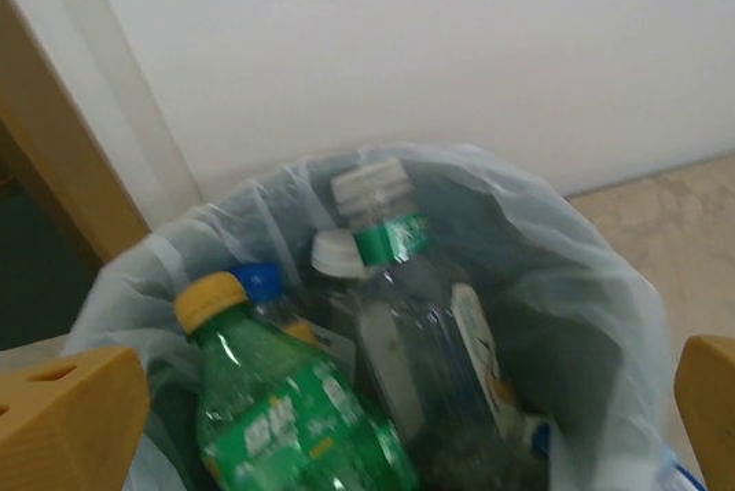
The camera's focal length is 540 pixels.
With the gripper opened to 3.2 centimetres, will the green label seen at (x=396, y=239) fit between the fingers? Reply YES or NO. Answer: YES
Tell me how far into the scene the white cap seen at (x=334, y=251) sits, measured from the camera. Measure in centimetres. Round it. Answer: roughly 31 centimetres
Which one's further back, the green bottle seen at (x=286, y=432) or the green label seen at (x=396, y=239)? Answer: the green label
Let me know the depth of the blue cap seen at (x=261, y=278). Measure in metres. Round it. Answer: roughly 0.30 metres
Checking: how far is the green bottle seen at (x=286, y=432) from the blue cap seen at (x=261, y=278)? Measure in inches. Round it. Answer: roughly 4 inches
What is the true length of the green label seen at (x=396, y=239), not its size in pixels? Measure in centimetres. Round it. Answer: roughly 4 centimetres
